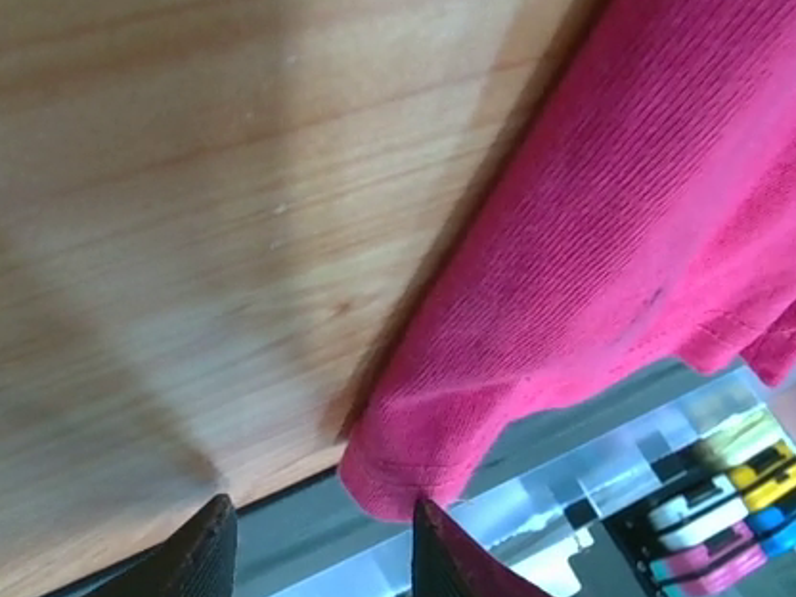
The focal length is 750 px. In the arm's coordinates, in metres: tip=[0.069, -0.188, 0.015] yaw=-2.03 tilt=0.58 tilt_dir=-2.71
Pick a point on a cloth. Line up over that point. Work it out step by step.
Cloth: pixel (716, 169)
Spot straight below the gripper: (292, 459)
Gap right in the image ~ 0.045 m
Gap up in the image ~ 0.083 m
Image right, in the arm's axes = (cos(yaw), sin(yaw)) = (cos(-2.03), sin(-2.03)) = (-0.443, -0.896)
Image up, in the arm's axes = (-sin(yaw), cos(yaw)) = (0.896, -0.443)
Move = gap right * image right + gap up * image up = 0.045 * (-0.443, -0.896) + 0.083 * (0.896, -0.443) = (0.054, -0.077) m
Target = tip + move = (0.069, -0.188) + (0.054, -0.077) = (0.123, -0.265) m
Distance to move = sqrt(0.054**2 + (-0.077)**2) = 0.094 m
Already lined up (within 0.02 m)? 0.094 >= 0.02, so no
